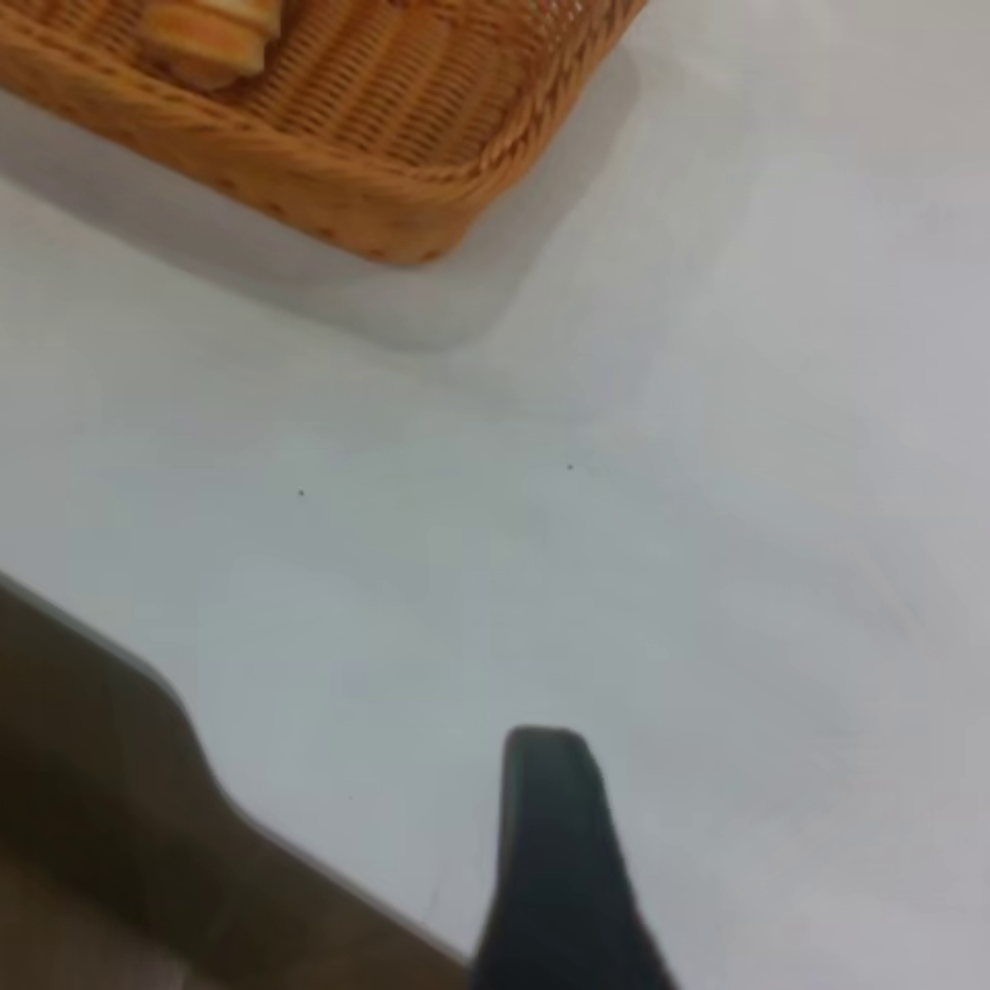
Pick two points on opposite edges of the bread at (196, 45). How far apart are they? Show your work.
Actual size ≈ 4.9 cm
Endpoints: (145, 45), (267, 45)
Apparent size = 267 − 145 = 122 px
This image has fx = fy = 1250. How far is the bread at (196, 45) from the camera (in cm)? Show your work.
Distance = focal length × actual size ÷ apparent size = 1250 × 4.9 ÷ 122 = 50.2 cm
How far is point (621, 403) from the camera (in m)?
0.483
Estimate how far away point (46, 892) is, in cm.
115.0
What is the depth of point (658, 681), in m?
0.437
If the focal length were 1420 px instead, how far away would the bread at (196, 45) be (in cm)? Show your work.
Distance = focal length × actual size ÷ apparent size = 1420 × 4.9 ÷ 122 = 57.0 cm
